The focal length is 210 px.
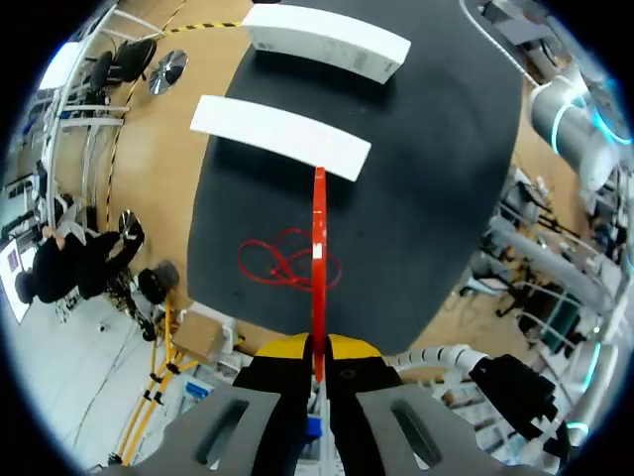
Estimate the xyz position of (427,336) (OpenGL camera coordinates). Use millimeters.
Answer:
(938, -812, -1574)

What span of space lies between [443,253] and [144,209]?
5.966 ft

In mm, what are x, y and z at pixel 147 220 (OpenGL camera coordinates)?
(-1338, 189, -1189)

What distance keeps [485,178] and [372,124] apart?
0.311 m

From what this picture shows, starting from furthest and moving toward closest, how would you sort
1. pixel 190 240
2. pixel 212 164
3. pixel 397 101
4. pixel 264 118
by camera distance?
pixel 190 240 → pixel 212 164 → pixel 397 101 → pixel 264 118

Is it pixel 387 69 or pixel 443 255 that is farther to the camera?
pixel 443 255

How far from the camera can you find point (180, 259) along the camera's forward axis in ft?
4.274

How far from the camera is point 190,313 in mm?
1194

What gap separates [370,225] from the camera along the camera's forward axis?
425 mm

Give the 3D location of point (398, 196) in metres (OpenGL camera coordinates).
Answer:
(0.157, 0.099, -0.403)

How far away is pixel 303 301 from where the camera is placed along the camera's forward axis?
0.491 meters

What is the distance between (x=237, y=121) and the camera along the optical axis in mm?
248

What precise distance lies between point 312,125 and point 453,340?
86.60 inches

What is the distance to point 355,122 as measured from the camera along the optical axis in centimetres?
34.9

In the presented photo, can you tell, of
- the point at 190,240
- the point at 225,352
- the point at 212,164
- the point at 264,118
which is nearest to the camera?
the point at 264,118

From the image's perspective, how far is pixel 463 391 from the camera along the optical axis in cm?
171.6

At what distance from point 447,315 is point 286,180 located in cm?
174.0

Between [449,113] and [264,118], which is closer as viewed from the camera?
[264,118]

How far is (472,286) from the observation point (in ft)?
3.328

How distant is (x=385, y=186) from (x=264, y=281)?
0.336m

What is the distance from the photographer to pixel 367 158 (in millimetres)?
375

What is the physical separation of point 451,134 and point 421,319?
1.593 ft
